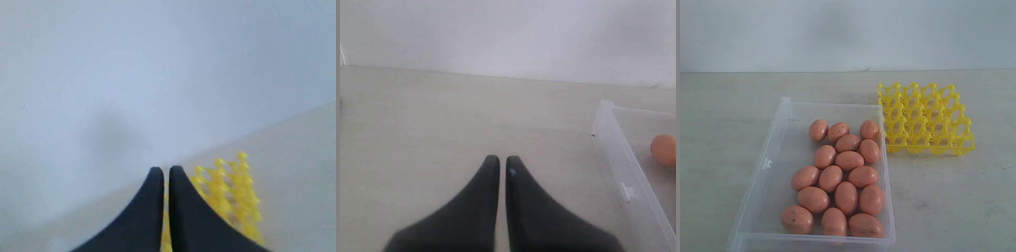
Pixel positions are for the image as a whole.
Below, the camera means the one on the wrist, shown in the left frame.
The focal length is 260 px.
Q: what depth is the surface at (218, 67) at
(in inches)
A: approx. 25.2 in
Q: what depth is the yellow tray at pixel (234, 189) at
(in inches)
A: approx. 19.4 in
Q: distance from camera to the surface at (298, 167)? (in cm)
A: approx. 47.6 cm
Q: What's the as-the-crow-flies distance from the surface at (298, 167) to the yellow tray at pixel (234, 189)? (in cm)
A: approx. 12.2 cm
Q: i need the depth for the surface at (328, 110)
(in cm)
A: approx. 60.7 cm
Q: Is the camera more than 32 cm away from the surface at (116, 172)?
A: yes
